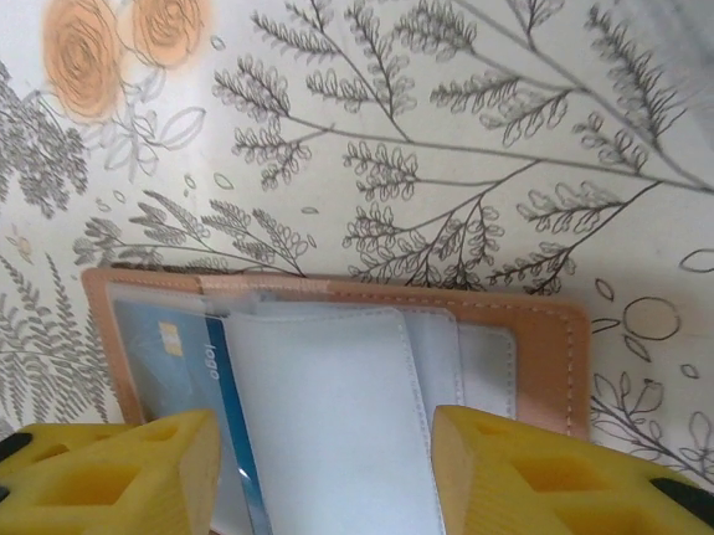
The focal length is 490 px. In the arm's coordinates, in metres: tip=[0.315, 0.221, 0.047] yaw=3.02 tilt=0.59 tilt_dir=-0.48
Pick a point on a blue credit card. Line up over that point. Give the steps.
Blue credit card: pixel (174, 346)
Going straight down, the gripper lands at: (391, 365)
Gap right in the picture ≈ -0.075 m
Gap up in the picture ≈ -0.011 m (measured parallel to the ground, though from here the point appears above the landing spot)
Picture right, in the arm's axes = (cos(yaw), sin(yaw)) = (cos(3.02), sin(3.02)) = (-0.993, 0.121)
Picture up, in the arm's axes = (-sin(yaw), cos(yaw)) = (-0.121, -0.993)
Move = gap right × picture right + gap up × picture up = -0.075 × (-0.993, 0.121) + (-0.011) × (-0.121, -0.993) = (0.076, 0.002) m
New position = tip + move = (0.315, 0.221) + (0.076, 0.002) = (0.391, 0.223) m
Distance to move = √(0.076² + 0.002²) = 0.076 m
Lined up before moving (within 0.02 m)? 0.076 ≥ 0.02, so no
